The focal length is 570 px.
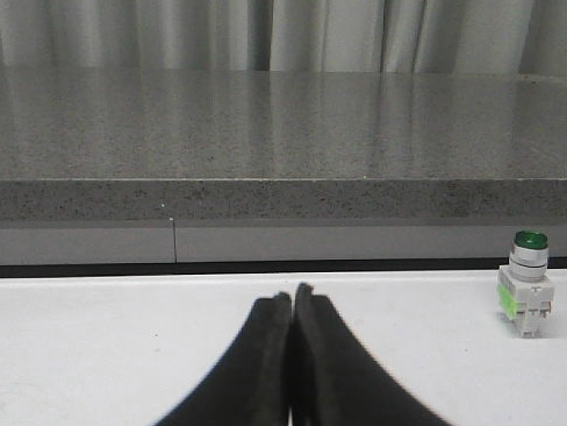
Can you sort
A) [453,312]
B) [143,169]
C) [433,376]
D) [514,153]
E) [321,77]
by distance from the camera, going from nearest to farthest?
[433,376] → [453,312] → [143,169] → [514,153] → [321,77]

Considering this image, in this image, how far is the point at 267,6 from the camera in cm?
107.8

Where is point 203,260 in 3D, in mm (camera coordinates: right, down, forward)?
(-77, 45, 551)

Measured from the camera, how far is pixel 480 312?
1.603 feet

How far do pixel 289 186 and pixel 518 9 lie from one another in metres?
0.839

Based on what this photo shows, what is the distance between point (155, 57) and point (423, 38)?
1.711 feet

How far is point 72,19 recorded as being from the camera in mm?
1073

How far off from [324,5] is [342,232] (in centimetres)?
67.3

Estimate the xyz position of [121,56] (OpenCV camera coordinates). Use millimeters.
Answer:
(-315, -304, 1111)

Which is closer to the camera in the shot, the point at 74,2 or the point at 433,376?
the point at 433,376

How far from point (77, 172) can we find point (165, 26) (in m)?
0.639

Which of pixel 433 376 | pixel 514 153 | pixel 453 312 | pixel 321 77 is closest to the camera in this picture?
pixel 433 376

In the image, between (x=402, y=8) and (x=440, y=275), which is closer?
(x=440, y=275)

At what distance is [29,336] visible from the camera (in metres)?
0.446

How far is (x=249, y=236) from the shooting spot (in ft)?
1.778

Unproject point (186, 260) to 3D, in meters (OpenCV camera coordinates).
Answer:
(-0.093, 0.045, 0.549)

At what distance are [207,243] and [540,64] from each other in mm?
954

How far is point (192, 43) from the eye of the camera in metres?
1.105

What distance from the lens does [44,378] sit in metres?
0.403

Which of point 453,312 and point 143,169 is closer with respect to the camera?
point 453,312

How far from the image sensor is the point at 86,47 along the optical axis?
1087 mm

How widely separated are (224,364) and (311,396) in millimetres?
15

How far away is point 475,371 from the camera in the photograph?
16.35 inches
